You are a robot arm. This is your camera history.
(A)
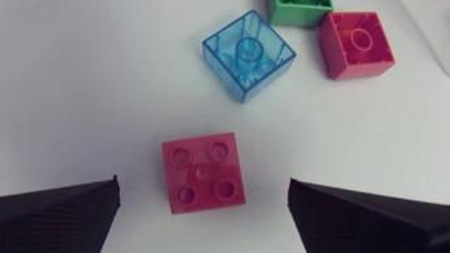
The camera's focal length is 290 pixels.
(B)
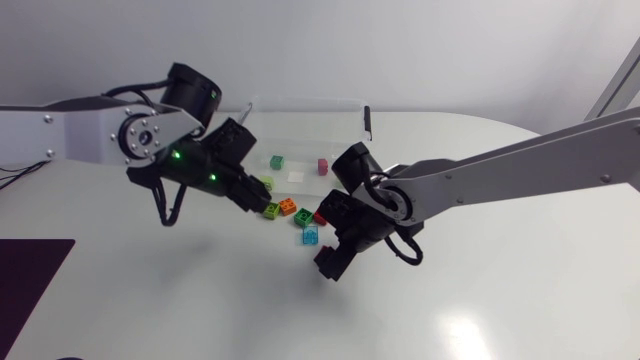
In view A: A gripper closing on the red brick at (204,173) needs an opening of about 0.032 meters.
